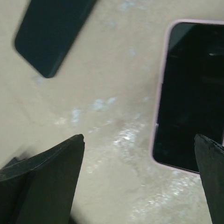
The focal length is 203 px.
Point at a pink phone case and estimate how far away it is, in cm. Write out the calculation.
Position in the image: (199, 89)
Opposite edges: (188, 172), (211, 20)
Size in pixels = sqrt((211 - 188)^2 + (172 - 20)^2) = 154 px
True size: about 14.9 cm
Distance = focal length * true size / size in pixels = 203 * 14.9 / 154 = 19.6 cm
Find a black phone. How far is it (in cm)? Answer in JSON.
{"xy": [53, 32], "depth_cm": 23.2}
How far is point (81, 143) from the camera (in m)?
0.144
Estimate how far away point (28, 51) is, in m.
0.248
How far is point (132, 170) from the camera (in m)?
0.249
